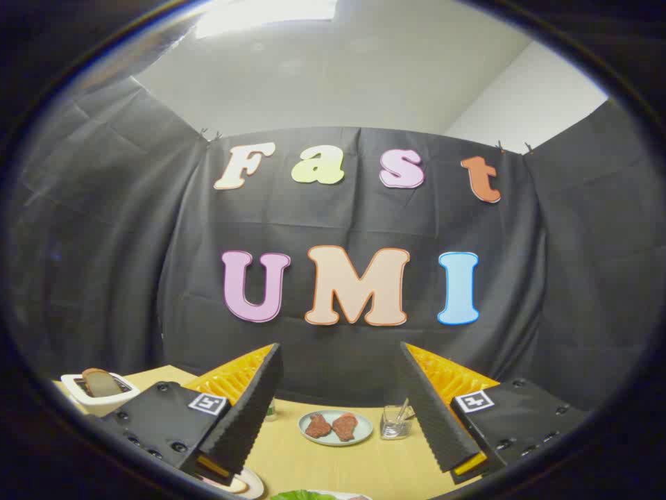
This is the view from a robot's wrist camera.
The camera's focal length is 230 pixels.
Question: Quick sanity check: the surface at (482,146) more than 0.38 metres out from the camera? (yes/no)
Answer: yes

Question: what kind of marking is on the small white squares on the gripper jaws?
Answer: they have black and white square marker patterns, like printed tags.

Question: Depth to the surface at (351,417), please. Use m. A rough figure will do. Just the number.
Answer: 0.48

Question: Can you estimate how far the light plate at (336,427) is from the surface at (372,198) (m)? A rough figure will do. Just the number.
Answer: 0.88

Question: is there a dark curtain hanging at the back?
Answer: yes, a black cloth hangs across the back.

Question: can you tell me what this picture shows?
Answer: it's a fisheye view of a black and yellow gripper over a wooden table with food and dishes, with colorful letters on a dark cloth behind it.

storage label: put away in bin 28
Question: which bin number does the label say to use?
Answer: the label says bin 28.

